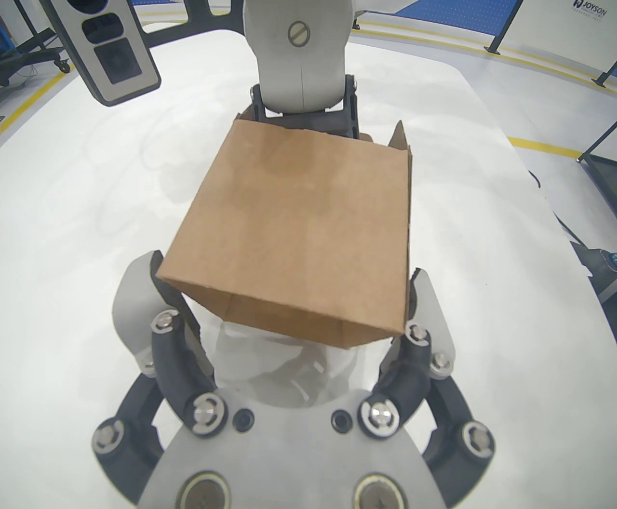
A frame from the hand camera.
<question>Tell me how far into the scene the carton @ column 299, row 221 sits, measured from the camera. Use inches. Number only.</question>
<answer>4</answer>
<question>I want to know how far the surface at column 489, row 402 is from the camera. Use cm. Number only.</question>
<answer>13</answer>
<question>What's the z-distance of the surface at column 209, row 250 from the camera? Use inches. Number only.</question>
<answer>3</answer>
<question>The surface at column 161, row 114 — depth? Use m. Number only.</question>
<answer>0.25</answer>
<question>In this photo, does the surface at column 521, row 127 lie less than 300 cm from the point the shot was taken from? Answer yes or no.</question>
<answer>yes</answer>
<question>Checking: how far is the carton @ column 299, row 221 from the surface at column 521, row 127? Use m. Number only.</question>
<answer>2.25</answer>
